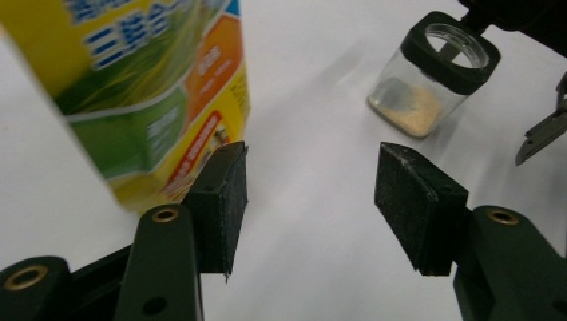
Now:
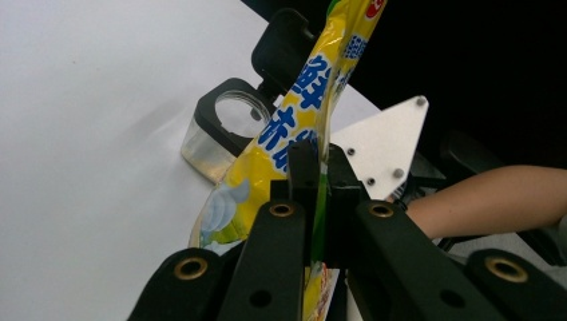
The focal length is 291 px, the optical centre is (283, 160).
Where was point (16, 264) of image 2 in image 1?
[251, 191]
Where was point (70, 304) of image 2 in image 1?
[298, 233]
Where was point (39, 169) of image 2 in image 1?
[253, 111]
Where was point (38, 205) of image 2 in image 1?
[257, 142]
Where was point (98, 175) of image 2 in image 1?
[299, 119]
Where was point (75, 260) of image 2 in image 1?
[295, 194]
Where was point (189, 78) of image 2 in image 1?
[359, 33]
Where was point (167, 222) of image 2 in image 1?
[367, 168]
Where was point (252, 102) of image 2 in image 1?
[455, 36]
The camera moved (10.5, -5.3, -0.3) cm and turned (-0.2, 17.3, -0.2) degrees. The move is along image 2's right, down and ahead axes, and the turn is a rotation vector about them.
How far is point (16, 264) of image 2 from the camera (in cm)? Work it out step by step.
Match in image 1: (251, 191)
Lens distortion: small
Without the rotation = (251, 191) rotated by (0.2, -17.3, 0.2) degrees = (156, 192)
Disparity in x = 156 - 16 = 140 px
Pixels from centre = 156 - 283 = -127 px
Depth = (focal length * move right - pixels from centre * move ahead) / disparity = (291 * 10.5 - (-127) * (-0.3)) / 140 = (3055.5 - 38.1) / 140 = 3017.4 / 140 = 21.6 cm
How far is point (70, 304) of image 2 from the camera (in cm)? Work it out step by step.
Match in image 1: (298, 233)
Lens distortion: small
Without the rotation = (298, 233) rotated by (0.2, -17.3, 0.2) degrees = (208, 234)
Disparity in x = 208 - 70 = 138 px
Pixels from centre = 208 - 283 = -75 px
Depth = (focal length * move right - pixels from centre * move ahead) / disparity = (291 * 10.5 - (-75) * (-0.3)) / 138 = (3055.5 - 22.5) / 138 = 3033 / 138 = 22.0 cm
